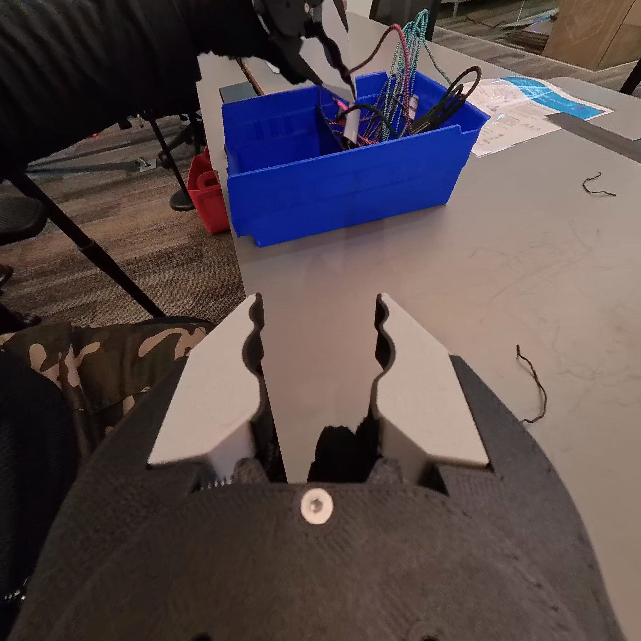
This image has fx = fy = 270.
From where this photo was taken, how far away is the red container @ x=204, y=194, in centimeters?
approx. 130.9 cm
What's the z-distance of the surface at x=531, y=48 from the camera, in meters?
approx. 2.645 m
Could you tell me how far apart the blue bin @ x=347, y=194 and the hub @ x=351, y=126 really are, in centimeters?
approx. 12.7 cm
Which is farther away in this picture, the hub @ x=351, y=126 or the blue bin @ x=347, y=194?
the hub
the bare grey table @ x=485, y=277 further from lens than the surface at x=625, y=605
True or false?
true
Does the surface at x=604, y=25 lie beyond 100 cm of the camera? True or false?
true
